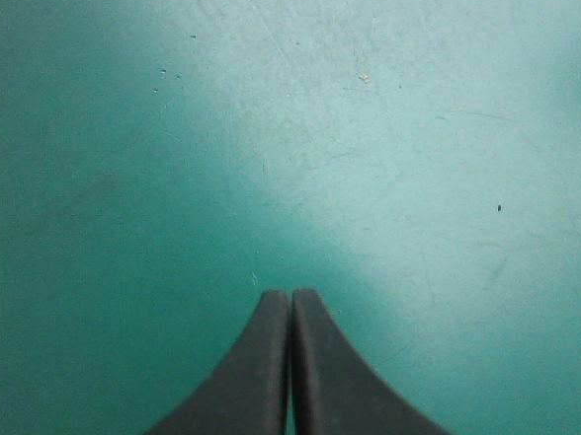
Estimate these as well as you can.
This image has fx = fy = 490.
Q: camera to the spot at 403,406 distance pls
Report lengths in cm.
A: About 7.2 cm.
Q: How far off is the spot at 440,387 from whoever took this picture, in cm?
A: About 28.3 cm.
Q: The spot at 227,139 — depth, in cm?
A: About 30.4 cm.
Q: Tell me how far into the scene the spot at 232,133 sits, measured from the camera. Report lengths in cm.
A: About 30.4 cm.
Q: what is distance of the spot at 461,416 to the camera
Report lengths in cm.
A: About 28.1 cm.
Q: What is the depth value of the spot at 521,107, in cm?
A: About 29.0 cm.
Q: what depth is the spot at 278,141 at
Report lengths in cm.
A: About 30.1 cm.
